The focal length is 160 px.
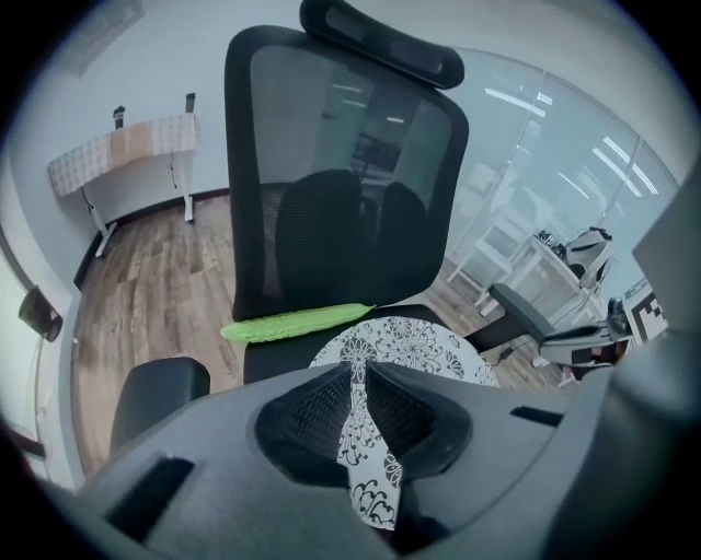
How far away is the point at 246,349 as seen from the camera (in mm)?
259

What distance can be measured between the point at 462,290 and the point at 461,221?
754 mm

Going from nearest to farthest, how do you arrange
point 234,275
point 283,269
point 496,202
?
point 283,269, point 234,275, point 496,202

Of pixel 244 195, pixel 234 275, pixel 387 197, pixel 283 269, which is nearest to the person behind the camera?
pixel 244 195

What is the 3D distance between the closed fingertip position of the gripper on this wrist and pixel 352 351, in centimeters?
21.5

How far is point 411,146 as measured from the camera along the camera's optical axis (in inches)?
9.89

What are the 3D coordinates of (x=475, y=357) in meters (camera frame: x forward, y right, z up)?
(0.311, 0.277, -0.176)

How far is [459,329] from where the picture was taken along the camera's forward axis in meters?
1.026

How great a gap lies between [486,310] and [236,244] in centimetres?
165.0

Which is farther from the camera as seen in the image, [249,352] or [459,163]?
[459,163]

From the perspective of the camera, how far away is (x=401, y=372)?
0.291 ft

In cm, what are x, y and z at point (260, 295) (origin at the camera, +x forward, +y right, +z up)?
(24.5, -15.2, -2.5)

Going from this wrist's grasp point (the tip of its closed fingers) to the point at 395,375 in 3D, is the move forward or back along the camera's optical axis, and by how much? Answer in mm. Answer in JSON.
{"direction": "back", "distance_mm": 26}

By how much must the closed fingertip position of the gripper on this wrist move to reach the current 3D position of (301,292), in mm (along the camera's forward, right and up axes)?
(178, -103, 32)

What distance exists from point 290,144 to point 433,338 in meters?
0.451

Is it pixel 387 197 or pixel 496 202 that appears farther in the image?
pixel 496 202

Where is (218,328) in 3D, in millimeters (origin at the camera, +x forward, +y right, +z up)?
(626, -632, -224)

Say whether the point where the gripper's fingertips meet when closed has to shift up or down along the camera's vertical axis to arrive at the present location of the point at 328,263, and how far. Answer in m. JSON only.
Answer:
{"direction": "up", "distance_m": 0.084}

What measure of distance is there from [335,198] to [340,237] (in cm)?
6.4

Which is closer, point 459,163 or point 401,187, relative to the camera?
point 401,187

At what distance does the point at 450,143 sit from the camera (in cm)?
28.2

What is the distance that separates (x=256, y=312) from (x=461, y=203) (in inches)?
77.11

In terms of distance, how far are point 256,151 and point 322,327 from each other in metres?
0.319

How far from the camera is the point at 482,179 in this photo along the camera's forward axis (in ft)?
4.028

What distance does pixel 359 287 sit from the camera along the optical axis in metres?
0.355

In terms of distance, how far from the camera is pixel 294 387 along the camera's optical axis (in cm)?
7.1

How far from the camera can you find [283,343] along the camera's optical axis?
11.38 inches
